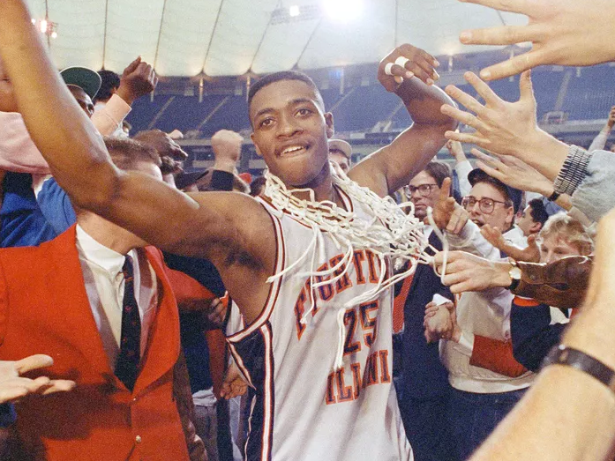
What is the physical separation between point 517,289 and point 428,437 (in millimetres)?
2131

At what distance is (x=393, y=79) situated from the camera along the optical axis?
2.84m

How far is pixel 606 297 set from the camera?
872mm

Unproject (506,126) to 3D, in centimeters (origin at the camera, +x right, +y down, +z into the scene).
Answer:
(72, -37, 204)

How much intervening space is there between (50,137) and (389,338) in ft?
5.08

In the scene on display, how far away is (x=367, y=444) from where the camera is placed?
213 centimetres

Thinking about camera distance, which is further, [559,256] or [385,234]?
[559,256]

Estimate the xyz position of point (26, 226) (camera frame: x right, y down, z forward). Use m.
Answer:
(-1.25, -0.02, 2.52)

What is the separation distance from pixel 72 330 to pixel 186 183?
8.36 feet

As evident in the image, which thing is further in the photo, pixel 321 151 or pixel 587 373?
pixel 321 151

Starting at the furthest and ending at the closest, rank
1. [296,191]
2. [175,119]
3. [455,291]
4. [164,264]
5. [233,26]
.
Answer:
[175,119] → [233,26] → [164,264] → [296,191] → [455,291]

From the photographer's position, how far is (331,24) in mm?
17917

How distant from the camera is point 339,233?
7.38 feet

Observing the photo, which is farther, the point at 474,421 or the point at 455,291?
the point at 474,421

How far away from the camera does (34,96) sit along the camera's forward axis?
1.35 metres

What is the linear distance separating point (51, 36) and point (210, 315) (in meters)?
15.2

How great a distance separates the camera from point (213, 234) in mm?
1855

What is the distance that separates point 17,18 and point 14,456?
5.01ft

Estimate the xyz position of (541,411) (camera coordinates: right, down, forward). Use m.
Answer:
(0.34, 0.26, 0.83)

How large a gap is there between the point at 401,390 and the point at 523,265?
84.1 inches

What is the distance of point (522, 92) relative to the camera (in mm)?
2145

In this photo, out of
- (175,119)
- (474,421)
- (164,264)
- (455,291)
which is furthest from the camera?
(175,119)

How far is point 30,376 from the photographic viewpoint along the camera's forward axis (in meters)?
1.80
